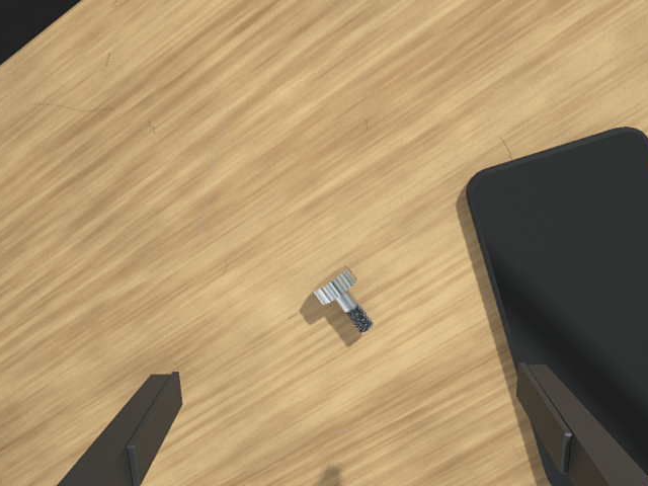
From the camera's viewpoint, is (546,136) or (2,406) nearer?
(546,136)

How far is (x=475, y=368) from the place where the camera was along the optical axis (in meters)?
0.246

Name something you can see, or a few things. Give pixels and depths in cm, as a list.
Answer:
- phone (596, 292): 22.3 cm
- bolt (341, 294): 22.7 cm

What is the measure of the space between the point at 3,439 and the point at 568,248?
0.967ft

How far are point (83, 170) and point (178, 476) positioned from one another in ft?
0.522

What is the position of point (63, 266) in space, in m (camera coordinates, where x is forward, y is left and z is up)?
(0.262, 0.124, -0.011)

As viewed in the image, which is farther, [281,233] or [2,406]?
[2,406]

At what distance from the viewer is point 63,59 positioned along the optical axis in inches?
9.51

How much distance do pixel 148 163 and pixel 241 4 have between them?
3.18 inches

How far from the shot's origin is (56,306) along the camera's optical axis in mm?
267

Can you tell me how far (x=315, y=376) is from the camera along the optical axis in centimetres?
25.7

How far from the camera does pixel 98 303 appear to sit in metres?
0.264

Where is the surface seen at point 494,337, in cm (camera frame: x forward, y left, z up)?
(24.2, -7.9, -4.4)

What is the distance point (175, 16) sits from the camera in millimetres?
231

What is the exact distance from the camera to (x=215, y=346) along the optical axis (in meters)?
0.261

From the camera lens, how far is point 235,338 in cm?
25.8

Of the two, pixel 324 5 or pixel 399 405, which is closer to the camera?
pixel 324 5

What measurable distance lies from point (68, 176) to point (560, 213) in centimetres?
22.0
